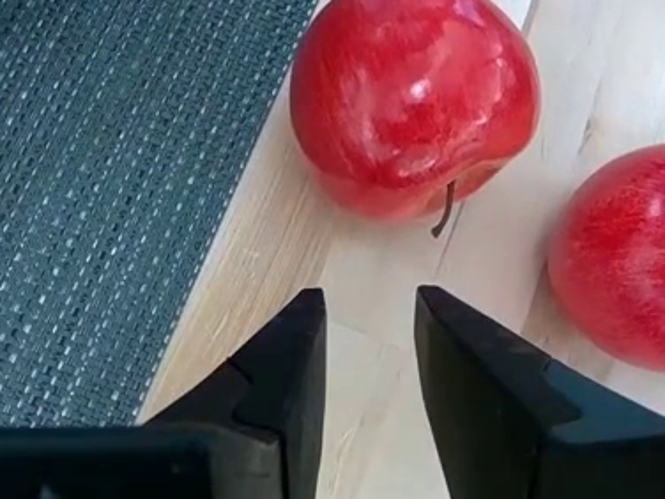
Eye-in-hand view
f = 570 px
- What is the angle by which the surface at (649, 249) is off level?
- 44 deg
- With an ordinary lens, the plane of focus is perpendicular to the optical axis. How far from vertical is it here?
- 75 deg
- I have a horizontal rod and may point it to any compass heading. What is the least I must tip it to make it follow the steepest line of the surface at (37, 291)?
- 0 deg
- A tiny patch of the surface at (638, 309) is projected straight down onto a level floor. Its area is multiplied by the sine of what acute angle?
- 32 deg
